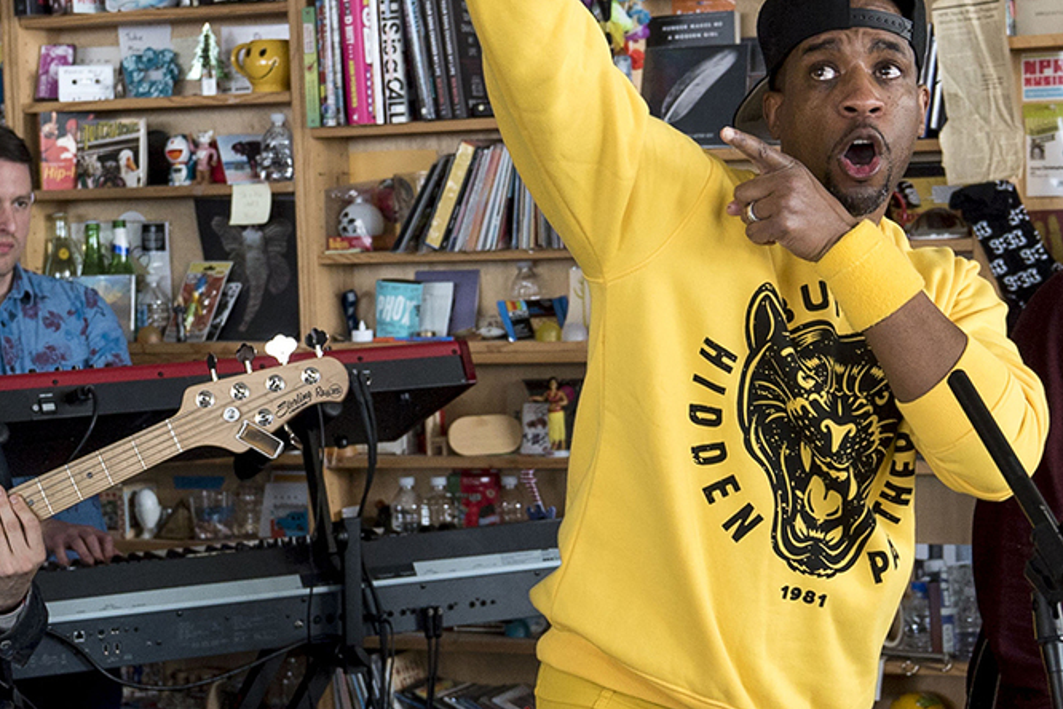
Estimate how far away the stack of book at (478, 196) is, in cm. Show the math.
Opposite edges: (395, 248), (563, 242)
True size ≈ 38.9 cm
Size in the image = √((563 - 395)² + (248 - 242)²) = 168 px
Focal length ≈ 1730 px
Depth = focal length · true size / size in the image = 1730 · 38.9 / 168 = 400.6 cm
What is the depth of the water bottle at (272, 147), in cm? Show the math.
Opposite edges: (273, 112), (276, 181)
True size ≈ 16.5 cm
Size in the image = √((276 - 273)² + (181 - 112)²) = 69 px
Depth = focal length · true size / size in the image = 1730 · 16.5 / 69 = 413.7 cm
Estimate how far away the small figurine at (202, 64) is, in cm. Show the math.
Opposite edges: (214, 33), (200, 92)
True size ≈ 14.9 cm
Size in the image = √((214 - 200)² + (92 - 33)²) = 61 px
Depth = focal length · true size / size in the image = 1730 · 14.9 / 61 = 422.6 cm
